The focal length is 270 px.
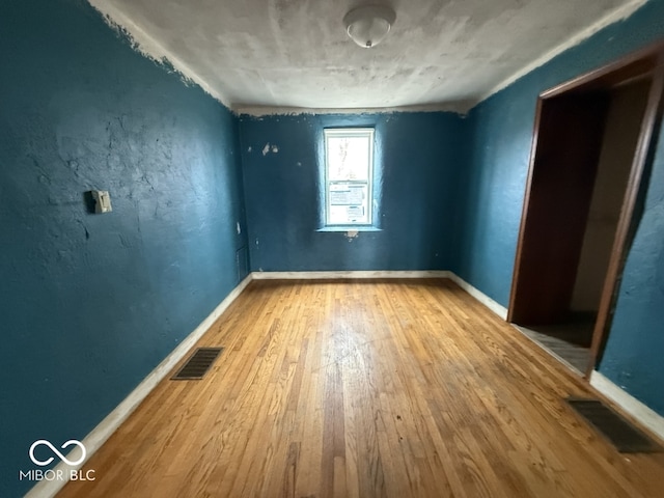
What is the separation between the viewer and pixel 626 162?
7.42 ft

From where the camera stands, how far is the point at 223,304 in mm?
2938

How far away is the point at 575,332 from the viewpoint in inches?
93.7

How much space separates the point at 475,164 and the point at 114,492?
3900 mm

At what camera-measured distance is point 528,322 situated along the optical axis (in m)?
2.53

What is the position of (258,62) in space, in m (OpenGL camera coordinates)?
(-0.57, 1.46, -2.14)

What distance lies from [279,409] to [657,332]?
2.05m

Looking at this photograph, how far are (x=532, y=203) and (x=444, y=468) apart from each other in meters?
2.10

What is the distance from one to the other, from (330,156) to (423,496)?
356 cm

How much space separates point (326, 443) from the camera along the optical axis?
1.36 meters

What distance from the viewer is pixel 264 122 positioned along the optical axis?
138 inches

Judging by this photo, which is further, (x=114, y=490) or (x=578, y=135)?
(x=578, y=135)

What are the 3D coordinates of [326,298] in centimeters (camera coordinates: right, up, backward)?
(-7, -58, -324)

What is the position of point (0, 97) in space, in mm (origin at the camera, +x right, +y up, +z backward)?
(-1181, 541, -972)

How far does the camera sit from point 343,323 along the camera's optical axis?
2.61 metres

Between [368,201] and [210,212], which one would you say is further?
[368,201]

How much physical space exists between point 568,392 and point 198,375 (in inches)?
94.5

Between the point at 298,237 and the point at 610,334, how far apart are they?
10.3ft

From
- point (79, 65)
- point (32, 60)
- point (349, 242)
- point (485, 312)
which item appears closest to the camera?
point (32, 60)

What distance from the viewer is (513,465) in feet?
4.10

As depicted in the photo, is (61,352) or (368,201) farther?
(368,201)

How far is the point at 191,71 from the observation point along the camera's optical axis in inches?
89.9

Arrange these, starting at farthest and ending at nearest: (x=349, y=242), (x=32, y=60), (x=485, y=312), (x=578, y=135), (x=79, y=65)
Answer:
(x=349, y=242) > (x=485, y=312) > (x=578, y=135) > (x=79, y=65) > (x=32, y=60)
